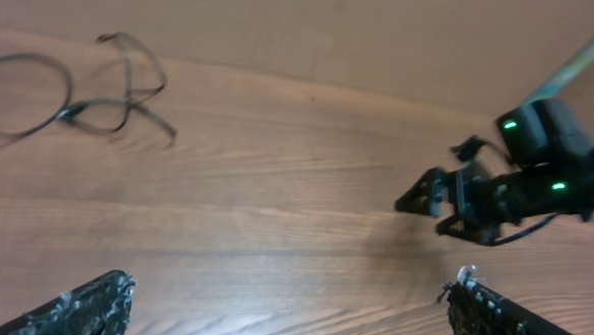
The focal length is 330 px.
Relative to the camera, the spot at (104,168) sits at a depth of 19.2 inches.
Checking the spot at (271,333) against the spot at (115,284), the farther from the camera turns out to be the spot at (271,333).
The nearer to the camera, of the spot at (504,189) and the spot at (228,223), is the spot at (504,189).
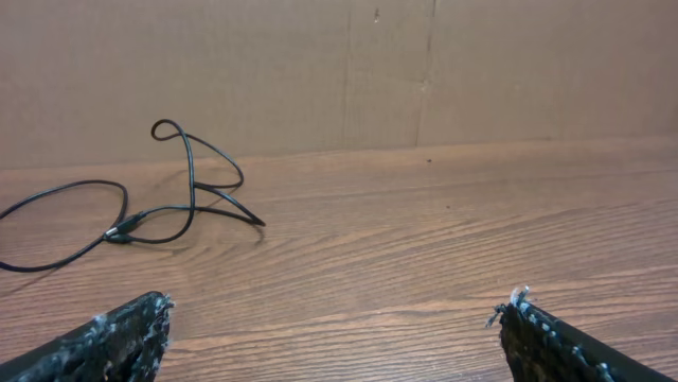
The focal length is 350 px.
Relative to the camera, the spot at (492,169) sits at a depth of 23.3 inches.
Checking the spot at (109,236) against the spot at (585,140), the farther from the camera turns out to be the spot at (585,140).
